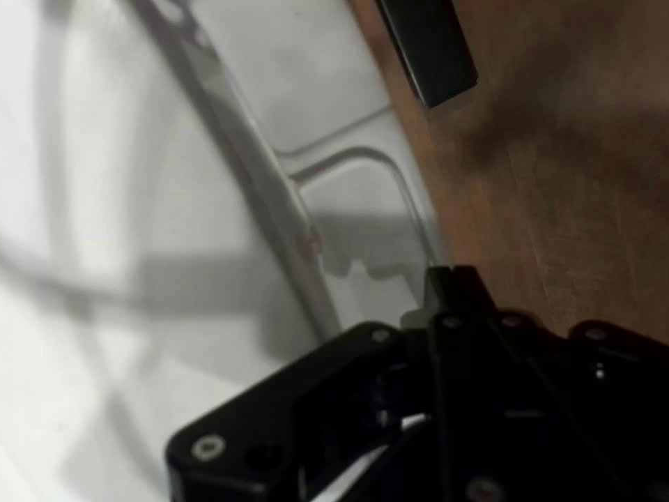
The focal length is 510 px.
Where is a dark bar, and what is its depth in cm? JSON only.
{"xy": [431, 56], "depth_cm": 66.0}
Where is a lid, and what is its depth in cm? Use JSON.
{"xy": [4, 230], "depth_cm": 14.5}
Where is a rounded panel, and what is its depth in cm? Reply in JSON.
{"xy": [359, 188], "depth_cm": 16.4}
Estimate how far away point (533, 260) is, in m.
0.86
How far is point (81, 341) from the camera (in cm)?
15.7
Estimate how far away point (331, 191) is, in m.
0.16
